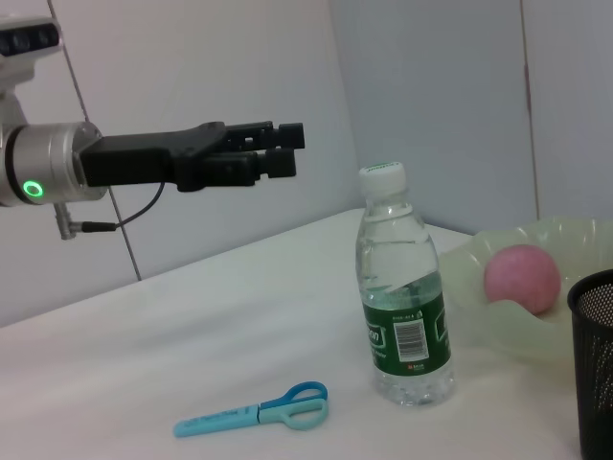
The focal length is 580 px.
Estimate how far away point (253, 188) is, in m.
0.90
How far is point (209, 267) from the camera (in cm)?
83.4
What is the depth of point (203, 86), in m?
0.83
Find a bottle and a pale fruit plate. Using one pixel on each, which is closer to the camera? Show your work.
Bottle: at (397, 261), depth ~ 40.1 cm
Pale fruit plate: at (579, 243), depth ~ 55.4 cm
Compare the depths: 40.1 < 55.4
Answer: bottle
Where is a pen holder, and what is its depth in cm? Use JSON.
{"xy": [590, 296], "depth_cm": 34.7}
